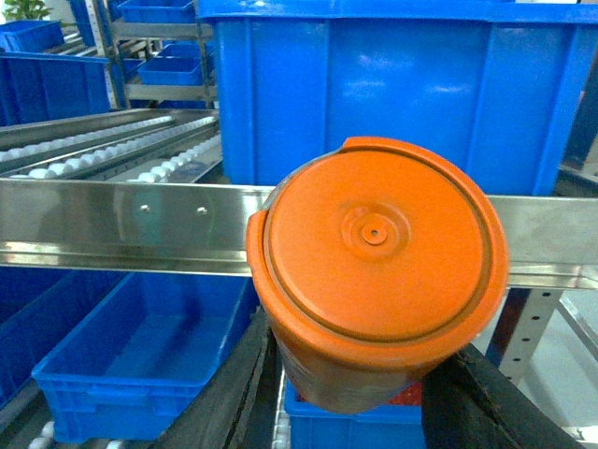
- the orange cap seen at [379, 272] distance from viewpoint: 0.062 metres
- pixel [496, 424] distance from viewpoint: 0.066 metres
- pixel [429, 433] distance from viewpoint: 0.081 metres
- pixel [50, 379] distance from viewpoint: 0.653 metres
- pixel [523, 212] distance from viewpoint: 0.335 metres
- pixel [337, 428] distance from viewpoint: 0.639 metres
